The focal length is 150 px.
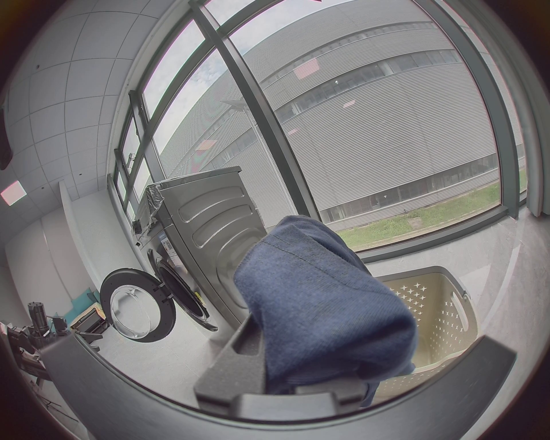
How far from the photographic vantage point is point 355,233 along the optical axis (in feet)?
3.00

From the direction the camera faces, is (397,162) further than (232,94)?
No

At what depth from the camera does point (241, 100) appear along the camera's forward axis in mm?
832

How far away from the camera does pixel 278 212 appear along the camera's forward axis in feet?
3.52

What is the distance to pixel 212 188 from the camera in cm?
48.6

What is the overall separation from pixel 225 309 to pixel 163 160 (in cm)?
186.9

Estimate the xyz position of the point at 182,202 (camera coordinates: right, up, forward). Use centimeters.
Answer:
(-26.6, 4.6, 38.3)

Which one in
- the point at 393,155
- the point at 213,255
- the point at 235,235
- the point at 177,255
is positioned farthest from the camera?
the point at 393,155

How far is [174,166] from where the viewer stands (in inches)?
54.98

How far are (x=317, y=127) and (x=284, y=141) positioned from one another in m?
0.21

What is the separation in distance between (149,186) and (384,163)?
41.33 inches

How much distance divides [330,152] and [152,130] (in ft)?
6.70

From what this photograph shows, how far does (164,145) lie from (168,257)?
1.66m

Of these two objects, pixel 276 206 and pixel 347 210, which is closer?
pixel 347 210

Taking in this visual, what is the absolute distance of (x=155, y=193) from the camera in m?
0.32

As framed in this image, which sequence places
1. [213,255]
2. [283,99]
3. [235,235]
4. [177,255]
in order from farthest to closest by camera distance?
1. [283,99]
2. [235,235]
3. [213,255]
4. [177,255]

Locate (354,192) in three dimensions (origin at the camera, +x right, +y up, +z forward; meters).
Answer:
(0.477, 0.163, 0.830)

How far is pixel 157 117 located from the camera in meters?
1.22

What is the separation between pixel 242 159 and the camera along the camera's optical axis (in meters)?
1.02

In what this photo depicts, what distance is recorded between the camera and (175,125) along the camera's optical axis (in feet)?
3.86

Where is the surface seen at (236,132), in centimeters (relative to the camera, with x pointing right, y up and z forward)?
(-27.7, 61.5, 94.8)

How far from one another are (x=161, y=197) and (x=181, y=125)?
1.32m

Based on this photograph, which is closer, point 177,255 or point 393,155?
point 177,255
